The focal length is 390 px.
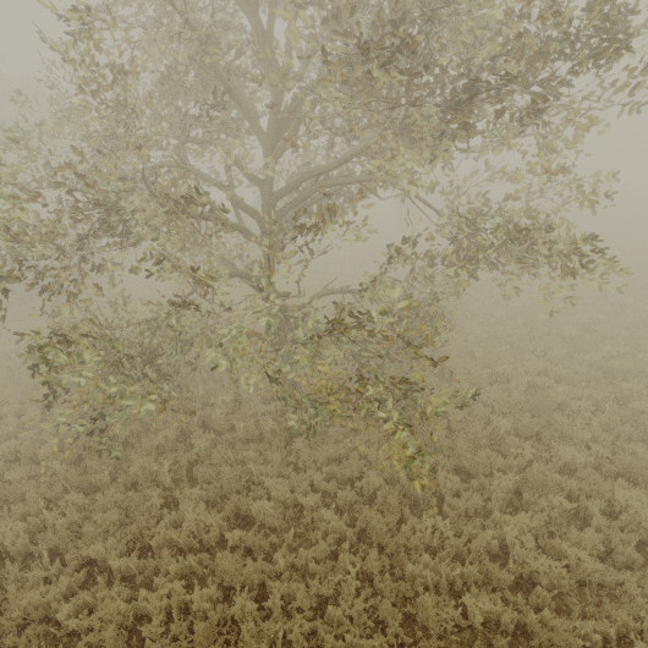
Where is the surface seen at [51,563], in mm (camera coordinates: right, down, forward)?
(-4971, 4366, 6722)

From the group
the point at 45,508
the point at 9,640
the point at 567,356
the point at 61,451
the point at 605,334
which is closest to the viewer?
the point at 9,640

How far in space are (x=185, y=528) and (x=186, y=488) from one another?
106 centimetres

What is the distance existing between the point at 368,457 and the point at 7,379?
39.6ft

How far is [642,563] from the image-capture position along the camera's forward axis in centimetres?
657

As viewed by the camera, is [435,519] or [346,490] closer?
[435,519]

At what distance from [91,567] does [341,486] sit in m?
4.89

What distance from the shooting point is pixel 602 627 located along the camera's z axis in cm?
557

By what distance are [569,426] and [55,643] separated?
34.9 feet

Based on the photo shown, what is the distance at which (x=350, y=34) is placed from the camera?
5860mm

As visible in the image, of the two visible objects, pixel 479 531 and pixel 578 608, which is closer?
pixel 578 608

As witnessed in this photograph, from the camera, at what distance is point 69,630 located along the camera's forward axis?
5.73 metres

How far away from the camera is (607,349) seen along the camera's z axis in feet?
41.2

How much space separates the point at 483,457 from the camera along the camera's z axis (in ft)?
26.9

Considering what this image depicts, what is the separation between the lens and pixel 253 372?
8.09 m

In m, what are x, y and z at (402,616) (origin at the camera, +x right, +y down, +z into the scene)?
(1.15, 4.34, 5.71)

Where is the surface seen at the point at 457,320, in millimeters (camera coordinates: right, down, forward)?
(4856, -76, 14659)

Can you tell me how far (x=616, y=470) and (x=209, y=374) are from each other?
10.2m

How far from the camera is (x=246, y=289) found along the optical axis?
19.7 meters

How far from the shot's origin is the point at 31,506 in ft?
24.7

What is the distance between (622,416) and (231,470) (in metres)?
9.25

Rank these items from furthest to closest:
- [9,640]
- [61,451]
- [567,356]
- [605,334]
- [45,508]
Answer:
[605,334] > [567,356] > [61,451] > [45,508] > [9,640]

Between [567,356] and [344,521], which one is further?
[567,356]
